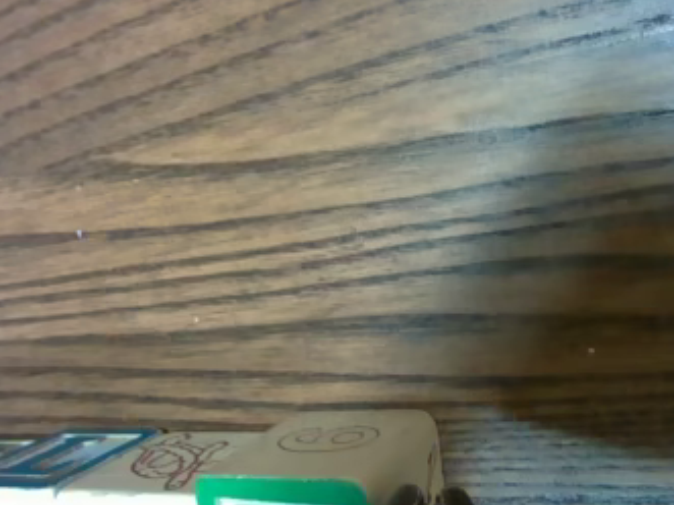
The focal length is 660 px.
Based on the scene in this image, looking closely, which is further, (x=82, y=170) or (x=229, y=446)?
(x=82, y=170)

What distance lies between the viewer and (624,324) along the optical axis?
0.10m

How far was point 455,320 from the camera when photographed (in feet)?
0.37

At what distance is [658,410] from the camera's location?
10.0cm

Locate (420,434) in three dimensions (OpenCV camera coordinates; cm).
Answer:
(1.4, 3.0, 10.8)

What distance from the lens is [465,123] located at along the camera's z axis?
10.9 cm

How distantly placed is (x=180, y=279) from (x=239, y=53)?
4.6 centimetres

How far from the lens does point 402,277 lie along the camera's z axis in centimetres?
11.7

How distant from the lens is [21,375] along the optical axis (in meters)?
0.16

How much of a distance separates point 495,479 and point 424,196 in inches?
2.03

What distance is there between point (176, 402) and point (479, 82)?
89mm

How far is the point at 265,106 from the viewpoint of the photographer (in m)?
0.13

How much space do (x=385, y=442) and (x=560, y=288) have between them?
3.8 centimetres

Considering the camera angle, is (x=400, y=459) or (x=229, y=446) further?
(x=229, y=446)

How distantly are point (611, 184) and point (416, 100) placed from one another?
0.04 metres

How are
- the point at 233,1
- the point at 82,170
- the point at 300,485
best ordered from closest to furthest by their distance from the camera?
the point at 300,485
the point at 233,1
the point at 82,170

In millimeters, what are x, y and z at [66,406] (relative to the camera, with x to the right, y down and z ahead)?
(-60, 35, 157)

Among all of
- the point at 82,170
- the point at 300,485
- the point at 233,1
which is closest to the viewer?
the point at 300,485

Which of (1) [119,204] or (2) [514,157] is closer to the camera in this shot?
(2) [514,157]

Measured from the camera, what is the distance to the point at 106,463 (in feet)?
0.42

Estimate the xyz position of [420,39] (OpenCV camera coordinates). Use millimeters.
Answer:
(14, -36, 112)

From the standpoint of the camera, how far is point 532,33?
103 mm

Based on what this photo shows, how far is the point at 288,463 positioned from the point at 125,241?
0.07 m
